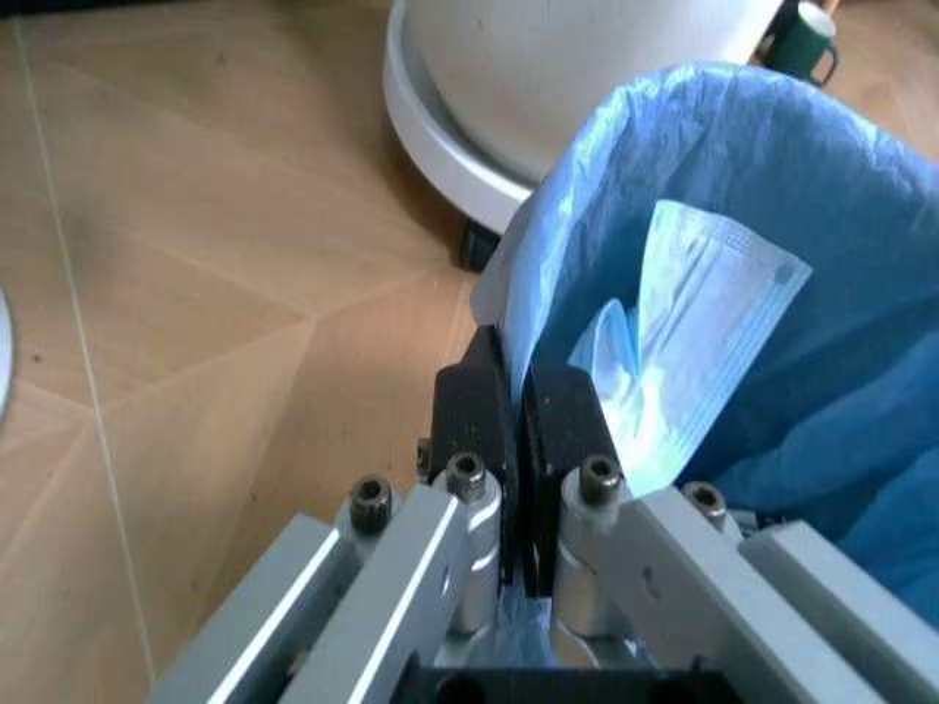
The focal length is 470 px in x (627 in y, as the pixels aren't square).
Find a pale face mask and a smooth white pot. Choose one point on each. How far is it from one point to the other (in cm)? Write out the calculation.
Pale face mask: pixel (666, 363), depth ≈ 21.9 cm
Smooth white pot: pixel (520, 69), depth ≈ 41.7 cm
Difference in the image plane ≈ 19.8 cm
Depth difference = 41.7 − 21.9 = 19.8 cm
Straight-line distance = √(difference in the image plane² + depth difference²) = √(19.8² + 19.8²) = 28.0 cm
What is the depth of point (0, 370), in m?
0.393
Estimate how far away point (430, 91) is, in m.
0.534
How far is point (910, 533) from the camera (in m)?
0.197
